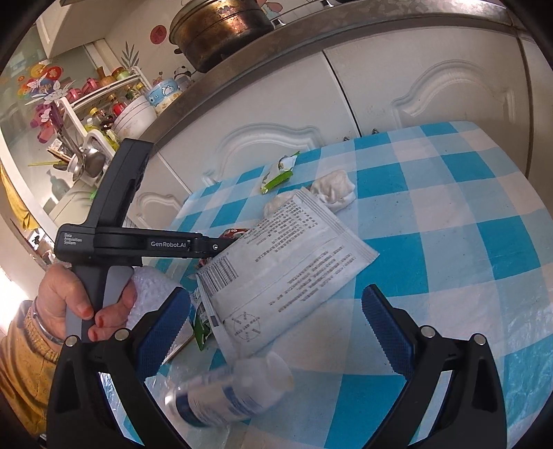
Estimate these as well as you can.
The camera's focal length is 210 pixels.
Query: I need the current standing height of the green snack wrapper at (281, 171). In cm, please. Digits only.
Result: 2.9
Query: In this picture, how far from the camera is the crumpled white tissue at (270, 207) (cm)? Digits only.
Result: 21.3
